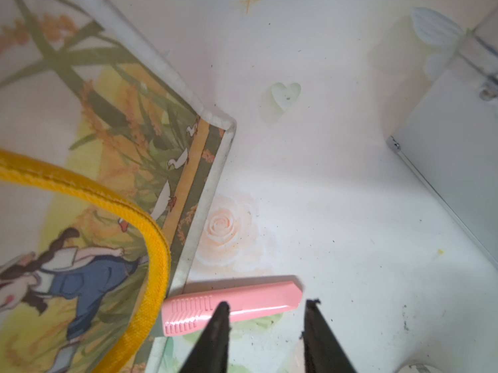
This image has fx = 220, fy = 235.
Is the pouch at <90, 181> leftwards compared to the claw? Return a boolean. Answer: true
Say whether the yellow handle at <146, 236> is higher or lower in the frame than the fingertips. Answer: higher
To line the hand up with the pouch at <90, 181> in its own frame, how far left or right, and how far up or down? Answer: 4.0 inches to the left; 1.2 inches up
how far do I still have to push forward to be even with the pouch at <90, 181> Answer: 2.0 inches
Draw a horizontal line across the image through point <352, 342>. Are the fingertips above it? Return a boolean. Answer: true
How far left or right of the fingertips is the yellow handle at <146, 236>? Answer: 3.4 inches to the left
